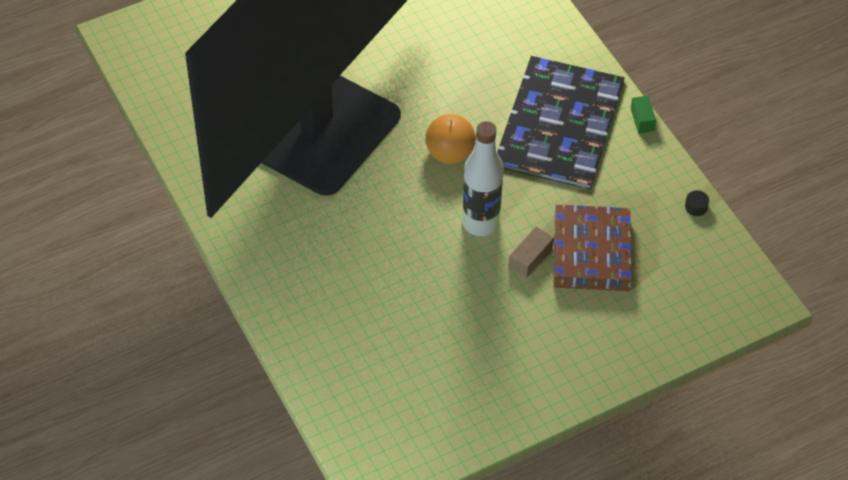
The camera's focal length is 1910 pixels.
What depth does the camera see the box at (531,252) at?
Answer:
The distance between the lens and the box at (531,252) is 295 cm.
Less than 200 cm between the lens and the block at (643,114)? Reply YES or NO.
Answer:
NO
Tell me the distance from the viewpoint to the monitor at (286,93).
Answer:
The picture puts the monitor at (286,93) at a depth of 290 cm.
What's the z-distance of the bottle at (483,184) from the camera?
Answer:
The camera is separated from the bottle at (483,184) by 289 cm.
